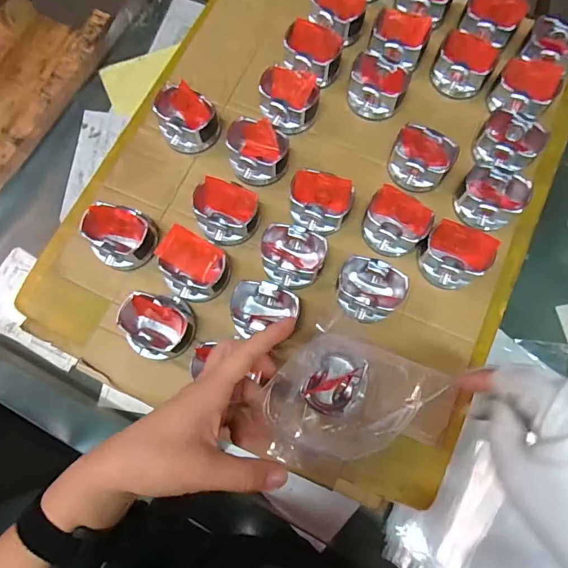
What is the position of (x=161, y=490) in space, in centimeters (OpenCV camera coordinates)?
(-8.0, 13.5, 25.5)

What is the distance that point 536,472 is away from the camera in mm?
217

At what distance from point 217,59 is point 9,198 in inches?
12.94

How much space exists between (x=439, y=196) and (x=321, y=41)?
23.8 cm

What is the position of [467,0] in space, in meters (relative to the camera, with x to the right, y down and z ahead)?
(0.231, -0.353, 0.547)

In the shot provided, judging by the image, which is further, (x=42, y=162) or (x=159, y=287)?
(x=42, y=162)

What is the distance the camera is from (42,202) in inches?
21.95

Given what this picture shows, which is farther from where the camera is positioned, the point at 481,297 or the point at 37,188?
the point at 37,188

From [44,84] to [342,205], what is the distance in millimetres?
1295

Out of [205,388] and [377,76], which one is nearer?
[205,388]

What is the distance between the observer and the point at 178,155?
516 millimetres

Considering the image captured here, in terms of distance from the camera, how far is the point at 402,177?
0.496m

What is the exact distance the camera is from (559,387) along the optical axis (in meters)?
0.228

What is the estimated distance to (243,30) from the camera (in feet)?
1.904

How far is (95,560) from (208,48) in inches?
23.08

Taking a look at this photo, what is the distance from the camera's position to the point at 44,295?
468 mm

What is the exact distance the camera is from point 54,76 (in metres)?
1.324

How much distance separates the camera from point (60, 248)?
1.593ft

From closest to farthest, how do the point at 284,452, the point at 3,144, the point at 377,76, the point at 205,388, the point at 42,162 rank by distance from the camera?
the point at 205,388, the point at 284,452, the point at 377,76, the point at 42,162, the point at 3,144

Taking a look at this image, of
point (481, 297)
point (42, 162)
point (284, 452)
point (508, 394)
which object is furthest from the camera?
point (42, 162)

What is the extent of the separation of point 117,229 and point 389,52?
1.307 ft

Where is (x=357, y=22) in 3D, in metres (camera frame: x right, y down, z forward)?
(0.092, -0.325, 0.545)

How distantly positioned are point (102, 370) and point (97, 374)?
13 millimetres
